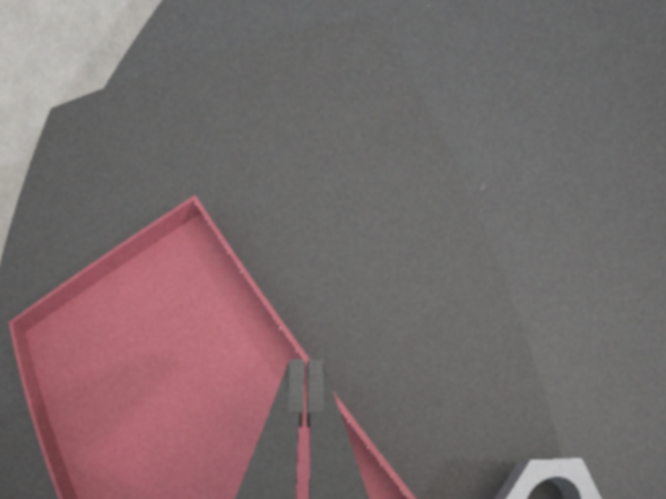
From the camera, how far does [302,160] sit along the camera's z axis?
0.890ft

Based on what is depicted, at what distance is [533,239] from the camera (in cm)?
22.4

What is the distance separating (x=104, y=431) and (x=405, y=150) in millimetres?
232

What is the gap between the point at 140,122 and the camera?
0.32 meters

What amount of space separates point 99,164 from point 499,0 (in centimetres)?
37.7

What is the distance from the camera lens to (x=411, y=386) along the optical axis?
0.19 m

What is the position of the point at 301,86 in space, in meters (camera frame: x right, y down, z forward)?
(-0.022, -0.119, 0.310)

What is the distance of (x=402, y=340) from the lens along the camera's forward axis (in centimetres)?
20.5

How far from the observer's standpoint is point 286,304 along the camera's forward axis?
0.22 meters

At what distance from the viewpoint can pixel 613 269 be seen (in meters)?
0.21

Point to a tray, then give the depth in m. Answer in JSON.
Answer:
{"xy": [182, 418], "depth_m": 0.193}

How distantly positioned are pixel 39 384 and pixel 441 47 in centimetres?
36.3

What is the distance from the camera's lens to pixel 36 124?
0.63 meters

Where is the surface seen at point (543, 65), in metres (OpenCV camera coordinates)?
(0.164, -0.137, 0.295)
